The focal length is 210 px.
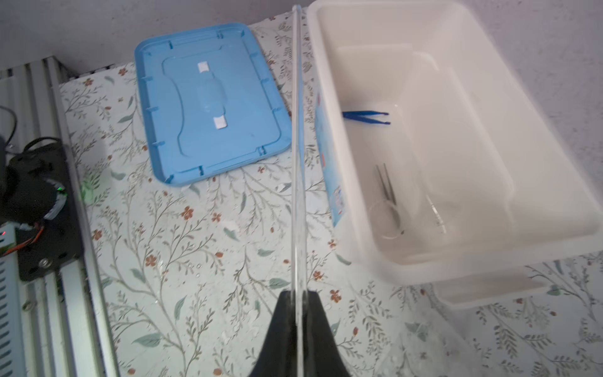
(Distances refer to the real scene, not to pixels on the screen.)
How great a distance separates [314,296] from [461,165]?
32.8cm

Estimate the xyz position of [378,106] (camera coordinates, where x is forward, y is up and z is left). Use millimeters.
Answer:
(430, 147, -161)

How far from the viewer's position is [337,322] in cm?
29.3

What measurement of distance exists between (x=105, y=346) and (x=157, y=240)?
0.128 metres

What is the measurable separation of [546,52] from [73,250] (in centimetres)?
78.5

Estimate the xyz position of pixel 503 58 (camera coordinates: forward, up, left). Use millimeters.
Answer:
(249, 139, -241)

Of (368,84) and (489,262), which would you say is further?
(368,84)

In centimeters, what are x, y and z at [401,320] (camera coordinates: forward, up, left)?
(29.9, -18.2, -14.4)

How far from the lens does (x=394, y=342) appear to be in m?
0.288

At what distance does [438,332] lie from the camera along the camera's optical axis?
0.972ft

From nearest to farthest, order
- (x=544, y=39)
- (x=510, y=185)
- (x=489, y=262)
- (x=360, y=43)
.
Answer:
(x=489, y=262) → (x=510, y=185) → (x=360, y=43) → (x=544, y=39)

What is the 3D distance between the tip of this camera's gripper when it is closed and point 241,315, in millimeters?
241

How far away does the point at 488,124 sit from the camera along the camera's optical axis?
26.6 centimetres

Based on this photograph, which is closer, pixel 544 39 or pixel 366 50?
pixel 366 50

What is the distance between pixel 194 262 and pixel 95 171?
22.8 centimetres

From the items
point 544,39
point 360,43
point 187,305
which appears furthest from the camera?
point 544,39

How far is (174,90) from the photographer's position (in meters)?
0.414

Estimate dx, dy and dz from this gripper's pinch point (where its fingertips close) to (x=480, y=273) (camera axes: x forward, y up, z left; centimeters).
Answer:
(6.8, -1.4, -14.0)

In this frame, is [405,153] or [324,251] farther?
[405,153]

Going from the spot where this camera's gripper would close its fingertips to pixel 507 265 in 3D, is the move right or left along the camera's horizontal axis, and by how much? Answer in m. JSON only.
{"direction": "right", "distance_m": 0.165}

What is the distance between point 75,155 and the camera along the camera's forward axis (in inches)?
14.07

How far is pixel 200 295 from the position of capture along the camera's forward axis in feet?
0.966

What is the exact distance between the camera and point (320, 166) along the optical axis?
380 mm

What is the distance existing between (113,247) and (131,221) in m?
0.039

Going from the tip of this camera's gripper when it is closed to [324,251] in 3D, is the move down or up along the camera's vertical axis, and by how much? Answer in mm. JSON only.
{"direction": "down", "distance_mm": 48}

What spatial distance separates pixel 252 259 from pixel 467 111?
365 millimetres

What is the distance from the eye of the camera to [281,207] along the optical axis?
0.349 metres
